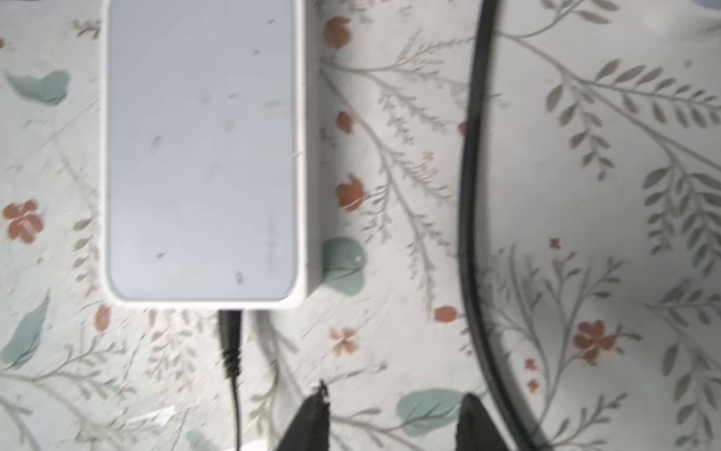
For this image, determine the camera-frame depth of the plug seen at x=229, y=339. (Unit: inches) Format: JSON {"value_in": 6.3}
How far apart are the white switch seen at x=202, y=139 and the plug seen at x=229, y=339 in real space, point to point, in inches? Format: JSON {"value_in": 2.5}
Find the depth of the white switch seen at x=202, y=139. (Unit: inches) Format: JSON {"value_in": 5.7}
